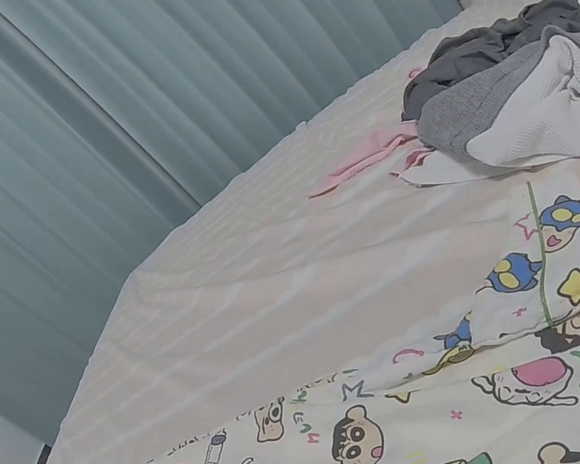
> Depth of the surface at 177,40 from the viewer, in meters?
1.248 meters
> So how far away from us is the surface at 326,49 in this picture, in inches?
52.8 inches
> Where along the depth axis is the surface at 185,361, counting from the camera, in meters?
0.463 meters
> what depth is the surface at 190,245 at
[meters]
0.954 meters
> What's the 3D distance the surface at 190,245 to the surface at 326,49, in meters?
0.876 meters
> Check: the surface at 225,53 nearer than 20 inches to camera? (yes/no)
no
